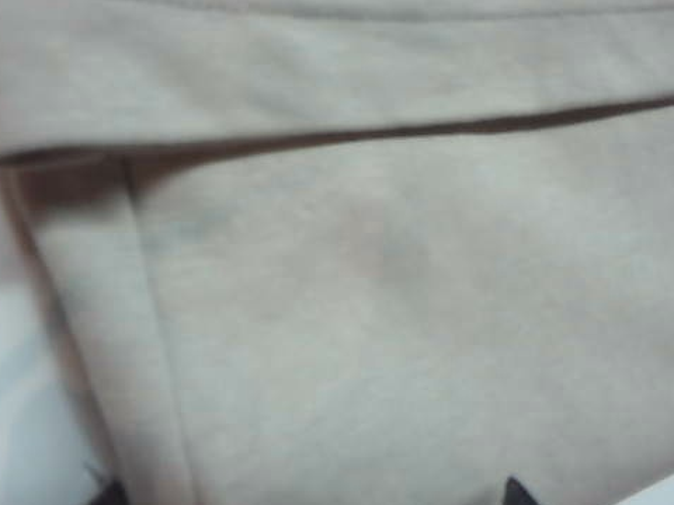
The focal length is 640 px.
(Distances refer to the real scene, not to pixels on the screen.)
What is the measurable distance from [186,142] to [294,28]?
0.031 metres

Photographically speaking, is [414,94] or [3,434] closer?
[3,434]

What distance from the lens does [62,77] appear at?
9.6cm

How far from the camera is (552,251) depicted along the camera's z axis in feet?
0.449

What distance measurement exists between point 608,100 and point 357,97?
0.061m

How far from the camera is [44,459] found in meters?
0.107

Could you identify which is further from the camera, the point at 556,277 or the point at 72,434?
the point at 556,277

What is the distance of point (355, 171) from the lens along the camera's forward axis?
12.3 centimetres

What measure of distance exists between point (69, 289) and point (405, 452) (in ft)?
0.219

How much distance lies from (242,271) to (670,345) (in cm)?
10.1

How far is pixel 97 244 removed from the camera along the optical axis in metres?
0.107

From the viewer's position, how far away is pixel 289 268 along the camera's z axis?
0.391 ft

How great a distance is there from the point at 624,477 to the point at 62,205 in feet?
0.418

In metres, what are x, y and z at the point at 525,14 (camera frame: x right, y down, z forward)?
(0.041, -0.052, 0.136)

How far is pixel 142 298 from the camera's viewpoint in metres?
0.109

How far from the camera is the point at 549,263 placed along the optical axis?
0.136 m

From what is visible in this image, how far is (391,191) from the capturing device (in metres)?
0.125

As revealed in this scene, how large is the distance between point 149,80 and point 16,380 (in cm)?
5.3

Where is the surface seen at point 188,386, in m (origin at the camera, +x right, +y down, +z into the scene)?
(-0.025, 0.023, 0.109)

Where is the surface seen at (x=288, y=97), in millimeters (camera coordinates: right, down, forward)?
(-9, -28, 117)

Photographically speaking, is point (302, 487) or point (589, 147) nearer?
point (302, 487)
